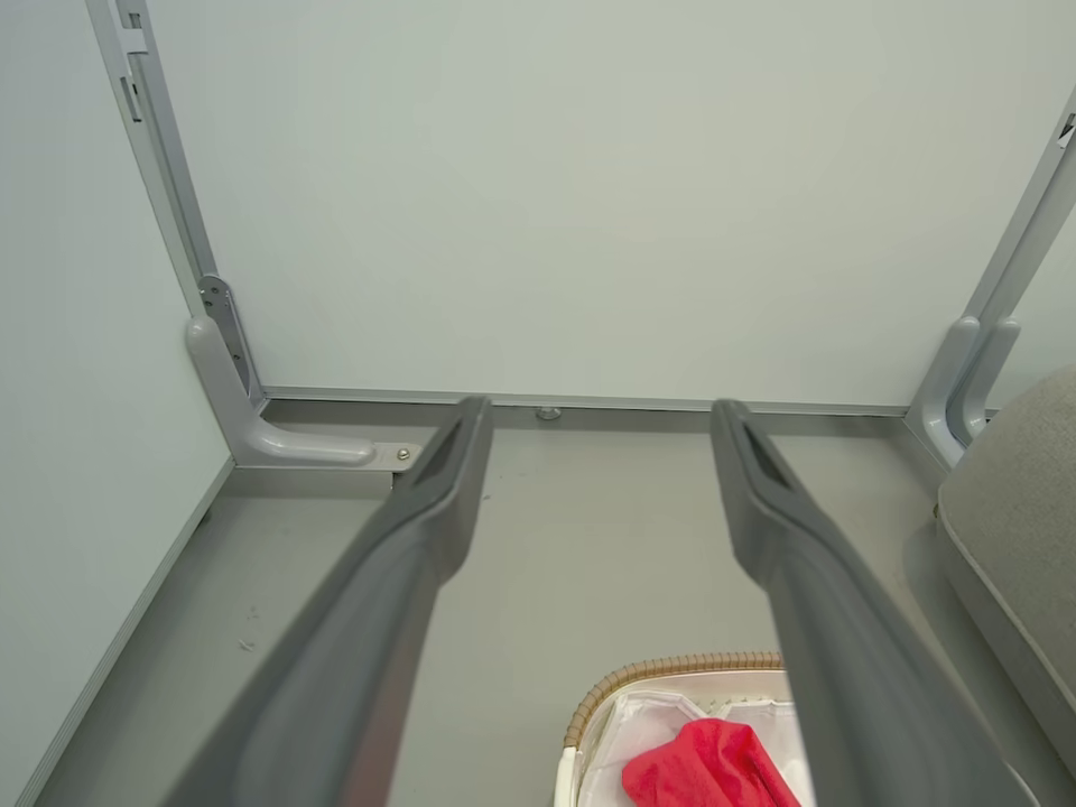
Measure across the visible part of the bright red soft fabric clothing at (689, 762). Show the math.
Real size ≈ 10.0 cm
Opposite edges: (629, 762), (772, 762)
Apparent size = 772 - 629 = 143 px
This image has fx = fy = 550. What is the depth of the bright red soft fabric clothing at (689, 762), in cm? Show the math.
Depth = focal length * real size / apparent size = 550 * 10.0 / 143 = 38.5 cm
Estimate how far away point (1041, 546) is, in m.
0.47
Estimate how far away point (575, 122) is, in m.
0.56
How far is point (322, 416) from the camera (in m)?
0.79
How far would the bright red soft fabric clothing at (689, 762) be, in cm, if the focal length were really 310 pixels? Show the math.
Depth = focal length * real size / apparent size = 310 * 10.0 / 143 = 21.7 cm
